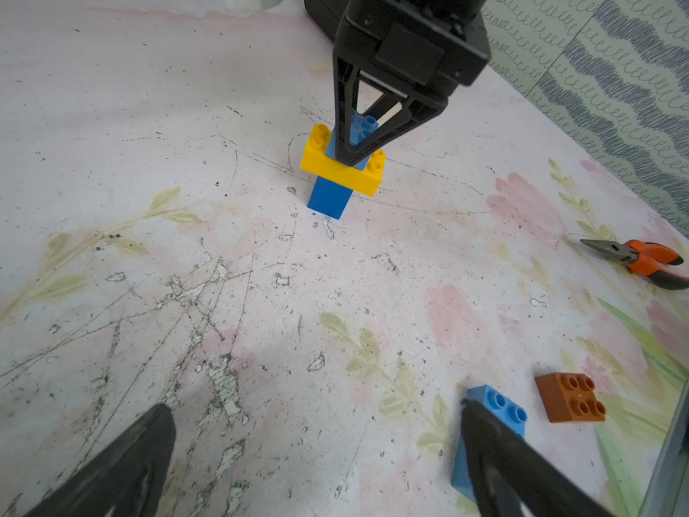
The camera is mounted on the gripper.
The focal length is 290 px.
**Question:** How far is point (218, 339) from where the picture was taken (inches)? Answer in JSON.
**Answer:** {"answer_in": 7.4}

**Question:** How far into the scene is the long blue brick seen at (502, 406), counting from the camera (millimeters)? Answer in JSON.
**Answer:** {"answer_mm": 213}

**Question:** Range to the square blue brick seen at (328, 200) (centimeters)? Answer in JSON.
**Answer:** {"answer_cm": 25.7}

